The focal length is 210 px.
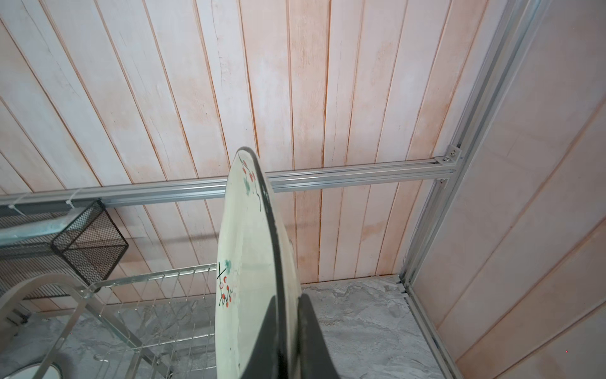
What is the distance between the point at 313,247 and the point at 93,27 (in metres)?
0.615

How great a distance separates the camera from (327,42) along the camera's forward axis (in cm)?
35.4

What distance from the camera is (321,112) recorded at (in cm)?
41.4

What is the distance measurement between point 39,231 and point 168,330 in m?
0.382

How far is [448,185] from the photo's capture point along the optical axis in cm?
47.3

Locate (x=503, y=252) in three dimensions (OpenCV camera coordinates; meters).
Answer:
(0.407, 0.117, 0.399)

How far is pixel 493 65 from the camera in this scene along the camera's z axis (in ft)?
1.167

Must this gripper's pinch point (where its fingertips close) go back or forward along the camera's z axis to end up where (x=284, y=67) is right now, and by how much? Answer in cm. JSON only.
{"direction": "forward", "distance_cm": 27.6}

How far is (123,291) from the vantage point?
64.0cm

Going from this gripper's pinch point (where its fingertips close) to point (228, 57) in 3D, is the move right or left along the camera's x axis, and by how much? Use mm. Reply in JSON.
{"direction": "left", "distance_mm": 100}

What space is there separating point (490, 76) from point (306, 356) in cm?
50.5

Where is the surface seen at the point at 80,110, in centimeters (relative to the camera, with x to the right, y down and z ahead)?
(-37.8, -12.8, 38.6)

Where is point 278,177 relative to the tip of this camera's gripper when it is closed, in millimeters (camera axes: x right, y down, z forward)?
(-19, -66, 355)

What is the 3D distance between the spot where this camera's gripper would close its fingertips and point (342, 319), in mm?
584

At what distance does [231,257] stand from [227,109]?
0.937 feet

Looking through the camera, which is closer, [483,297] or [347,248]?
[483,297]

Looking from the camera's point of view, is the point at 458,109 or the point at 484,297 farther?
the point at 484,297

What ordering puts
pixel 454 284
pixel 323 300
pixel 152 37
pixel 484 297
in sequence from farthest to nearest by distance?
pixel 323 300 > pixel 454 284 > pixel 484 297 > pixel 152 37

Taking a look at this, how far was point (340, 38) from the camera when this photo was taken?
0.350m

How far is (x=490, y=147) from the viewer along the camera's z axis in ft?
1.314

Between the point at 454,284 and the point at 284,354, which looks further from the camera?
the point at 454,284

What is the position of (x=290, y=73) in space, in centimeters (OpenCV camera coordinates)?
(0.4, -18.7, 37.5)

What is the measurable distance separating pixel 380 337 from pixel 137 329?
2.142ft

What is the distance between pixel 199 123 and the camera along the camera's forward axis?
41.3 cm

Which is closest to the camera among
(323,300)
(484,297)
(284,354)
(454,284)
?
(284,354)

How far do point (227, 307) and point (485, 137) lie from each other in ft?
1.712

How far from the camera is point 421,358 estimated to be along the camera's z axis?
1.652ft
